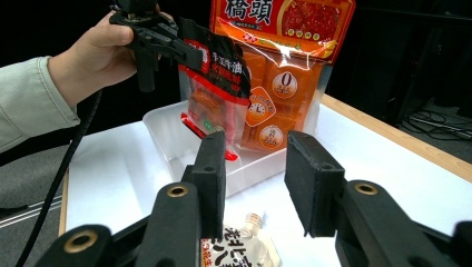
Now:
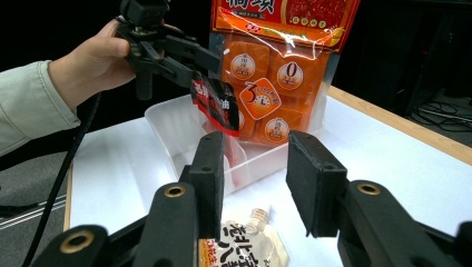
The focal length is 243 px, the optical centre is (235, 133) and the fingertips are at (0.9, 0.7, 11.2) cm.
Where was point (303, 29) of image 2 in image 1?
[298, 41]
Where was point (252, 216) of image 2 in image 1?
[246, 220]
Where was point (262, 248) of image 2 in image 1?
[255, 252]
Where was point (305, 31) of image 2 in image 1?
[300, 43]
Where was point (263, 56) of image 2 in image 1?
[259, 65]
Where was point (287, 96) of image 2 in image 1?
[282, 104]
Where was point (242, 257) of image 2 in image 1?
[236, 260]
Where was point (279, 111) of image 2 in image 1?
[274, 119]
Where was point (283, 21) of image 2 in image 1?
[278, 33]
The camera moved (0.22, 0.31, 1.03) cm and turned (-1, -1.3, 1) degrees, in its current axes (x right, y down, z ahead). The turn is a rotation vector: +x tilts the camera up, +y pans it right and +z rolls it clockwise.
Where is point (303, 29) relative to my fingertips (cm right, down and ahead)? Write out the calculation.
Match in image 1: (298, 41)
Lens distortion: small
Corrected for the turn = (298, 41) rotated by (1, 1.3, -1) degrees = (303, 34)
Parallax in y = 34 - 29 = 5 px, too small to triangulate
Depth by eye: about 32.0 cm
Right of the camera = (x - centre x) * depth / focal length = (303 - 235) * 32.0 / 243 = 9.0 cm
Down from the camera = (y - centre y) * depth / focal length = (29 - 133) * 32.0 / 243 = -13.7 cm
Offset = (right, down, depth) - fingertips = (9.0, -13.7, 32.0) - (0.9, 0.7, 11.2) = (8.1, -14.4, 20.8) cm
Between the fingers? no
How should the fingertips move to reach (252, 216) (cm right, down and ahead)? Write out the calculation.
Match in image 1: (246, 220)
Lens distortion: small
Corrected for the turn = (246, 220) rotated by (1, 1.3, -1) degrees = (253, 215)
Parallax in x = 253 - 252 = 1 px, too small to triangulate
Depth by eye: about 27.9 cm
Right of the camera = (x - centre x) * depth / focal length = (252 - 235) * 27.9 / 243 = 2.0 cm
Down from the camera = (y - centre y) * depth / focal length = (216 - 133) * 27.9 / 243 = 9.5 cm
Offset = (right, down, depth) - fingertips = (2.0, 9.5, 27.9) - (0.9, 0.7, 11.2) = (1.1, 8.8, 16.7) cm
Between the fingers? no
